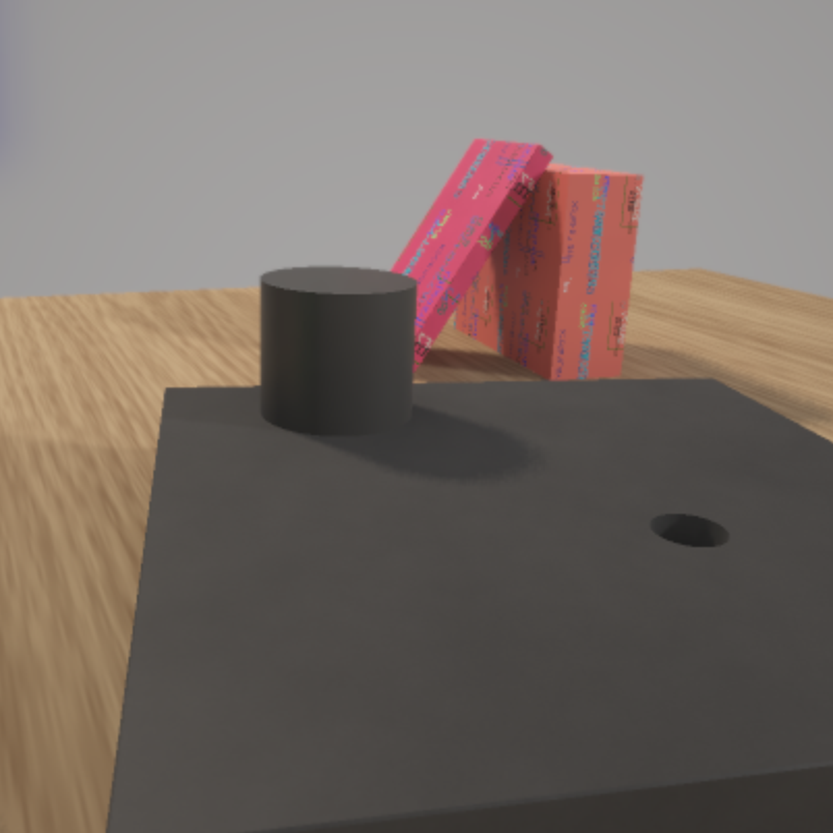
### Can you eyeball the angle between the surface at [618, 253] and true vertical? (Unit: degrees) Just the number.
0

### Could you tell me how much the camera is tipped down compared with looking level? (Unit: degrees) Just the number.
18

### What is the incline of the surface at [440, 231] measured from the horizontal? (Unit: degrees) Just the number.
57

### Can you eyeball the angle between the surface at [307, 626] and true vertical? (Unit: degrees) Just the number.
90

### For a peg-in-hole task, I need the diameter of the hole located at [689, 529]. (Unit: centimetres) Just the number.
2.0

